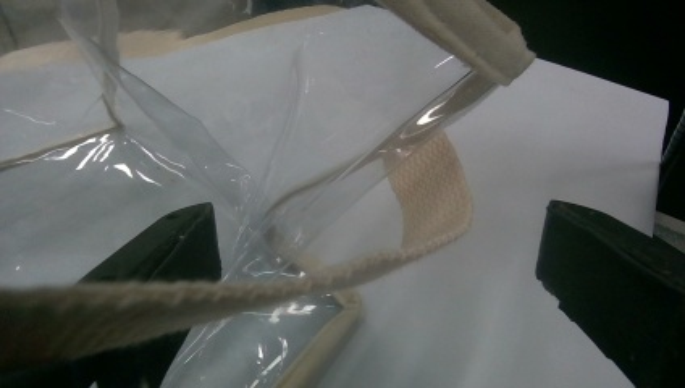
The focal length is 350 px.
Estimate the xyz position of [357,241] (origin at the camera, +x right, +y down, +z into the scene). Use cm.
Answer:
(0.9, 2.9, 21.9)

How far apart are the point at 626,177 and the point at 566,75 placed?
0.809 feet

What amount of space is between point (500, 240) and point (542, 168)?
0.113 metres

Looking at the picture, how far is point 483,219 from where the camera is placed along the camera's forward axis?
249 millimetres

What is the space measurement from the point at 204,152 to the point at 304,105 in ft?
0.372

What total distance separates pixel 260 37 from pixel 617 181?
430 mm

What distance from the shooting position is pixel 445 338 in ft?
0.584

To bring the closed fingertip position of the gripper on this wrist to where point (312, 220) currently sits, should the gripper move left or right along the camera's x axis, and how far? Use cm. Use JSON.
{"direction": "left", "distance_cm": 2.9}

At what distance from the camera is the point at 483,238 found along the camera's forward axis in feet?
0.772

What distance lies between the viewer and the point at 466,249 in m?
0.225

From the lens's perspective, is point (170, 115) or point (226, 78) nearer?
point (170, 115)

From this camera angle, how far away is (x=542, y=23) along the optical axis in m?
0.603

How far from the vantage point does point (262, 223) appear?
8.68 inches

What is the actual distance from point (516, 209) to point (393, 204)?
95mm

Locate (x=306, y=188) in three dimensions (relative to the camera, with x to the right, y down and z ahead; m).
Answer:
(-0.025, -0.004, 0.244)

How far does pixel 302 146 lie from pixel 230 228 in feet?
0.339

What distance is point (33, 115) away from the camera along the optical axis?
27.5 centimetres

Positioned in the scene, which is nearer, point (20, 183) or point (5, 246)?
point (5, 246)

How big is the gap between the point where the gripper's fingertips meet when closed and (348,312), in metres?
0.079

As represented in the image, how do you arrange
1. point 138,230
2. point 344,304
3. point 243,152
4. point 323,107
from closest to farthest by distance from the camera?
1. point 344,304
2. point 138,230
3. point 243,152
4. point 323,107

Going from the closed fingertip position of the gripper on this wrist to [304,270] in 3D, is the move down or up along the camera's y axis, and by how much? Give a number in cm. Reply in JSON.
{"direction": "down", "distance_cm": 3.4}

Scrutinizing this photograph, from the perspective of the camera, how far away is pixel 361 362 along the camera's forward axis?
163mm

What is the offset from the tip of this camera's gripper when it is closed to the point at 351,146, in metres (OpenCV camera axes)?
(-0.002, -0.048, 0.186)

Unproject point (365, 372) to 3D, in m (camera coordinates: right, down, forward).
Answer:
(0.011, 0.082, 0.160)

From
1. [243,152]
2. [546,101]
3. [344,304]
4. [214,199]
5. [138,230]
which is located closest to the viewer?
[344,304]

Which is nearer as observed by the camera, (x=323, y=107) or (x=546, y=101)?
(x=323, y=107)

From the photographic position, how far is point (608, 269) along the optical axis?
68 mm
